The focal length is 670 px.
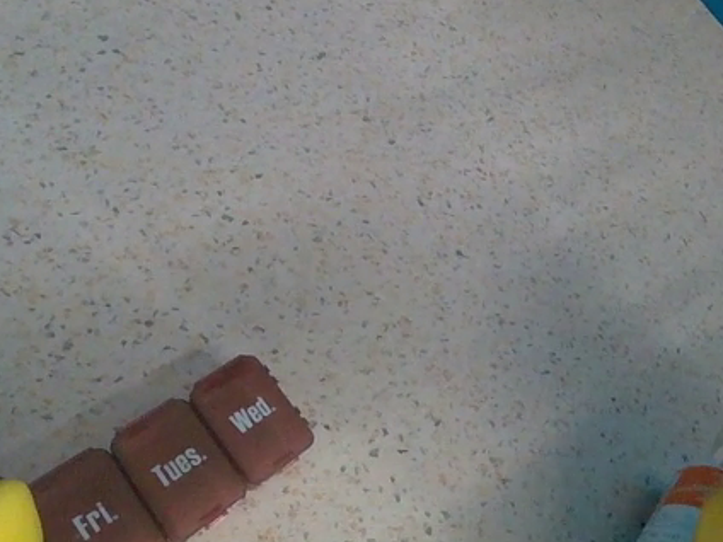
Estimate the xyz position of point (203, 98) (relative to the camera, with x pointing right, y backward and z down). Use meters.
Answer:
(-0.073, -0.307, -0.080)

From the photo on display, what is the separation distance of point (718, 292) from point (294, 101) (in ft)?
0.866

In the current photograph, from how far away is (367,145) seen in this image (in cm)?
33.2

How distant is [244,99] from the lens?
0.316 m

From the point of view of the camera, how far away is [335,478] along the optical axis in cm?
24.4

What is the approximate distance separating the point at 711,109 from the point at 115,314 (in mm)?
442

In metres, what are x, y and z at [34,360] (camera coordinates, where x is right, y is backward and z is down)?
(-0.111, -0.223, 0.030)

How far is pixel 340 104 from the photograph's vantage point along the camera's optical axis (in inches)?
13.34

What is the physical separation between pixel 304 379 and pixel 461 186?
14.2cm

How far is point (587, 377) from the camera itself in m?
0.314

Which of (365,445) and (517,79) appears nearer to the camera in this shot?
(365,445)

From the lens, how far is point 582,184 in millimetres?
382

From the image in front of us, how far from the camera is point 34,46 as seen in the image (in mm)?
285

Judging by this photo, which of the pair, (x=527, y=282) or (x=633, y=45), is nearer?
(x=527, y=282)

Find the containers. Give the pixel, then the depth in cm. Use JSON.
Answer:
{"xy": [174, 467], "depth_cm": 20.2}

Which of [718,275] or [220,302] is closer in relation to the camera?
[220,302]

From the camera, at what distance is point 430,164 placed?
343 millimetres

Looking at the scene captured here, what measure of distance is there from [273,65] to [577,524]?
255 mm
